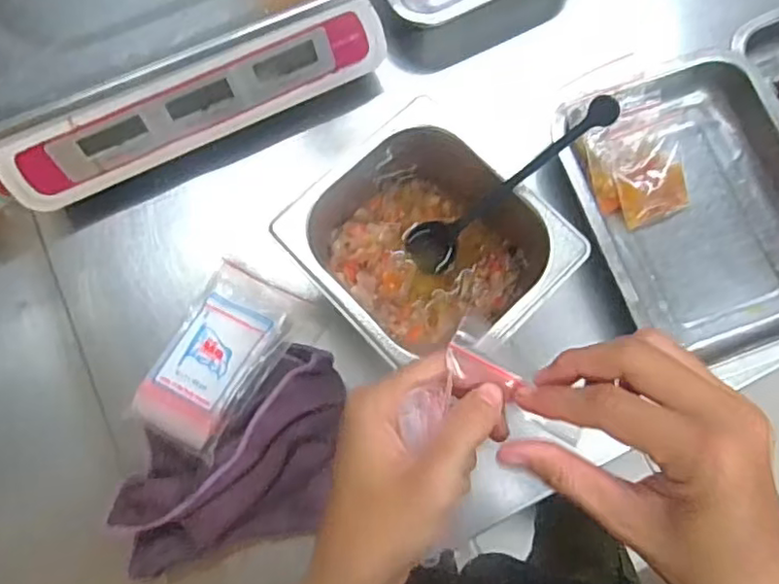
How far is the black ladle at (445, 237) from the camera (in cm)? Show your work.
Edge pixels: (410, 260), (620, 113)
True size ≈ 18.8 cm
Apparent size = √((620 − 410)² + (260 − 113)²) = 256 px
Focal length ≈ 630 px
Distance = focal length × true size ÷ apparent size = 630 × 18.8 ÷ 256 = 46.3 cm
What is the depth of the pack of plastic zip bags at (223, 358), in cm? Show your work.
Edge pixels: (270, 284), (166, 438)
True size ≈ 14.9 cm
Apparent size = √((270 − 166)² + (438 − 284)²) = 186 px
Distance = focal length × true size ÷ apparent size = 630 × 14.9 ÷ 186 = 50.5 cm
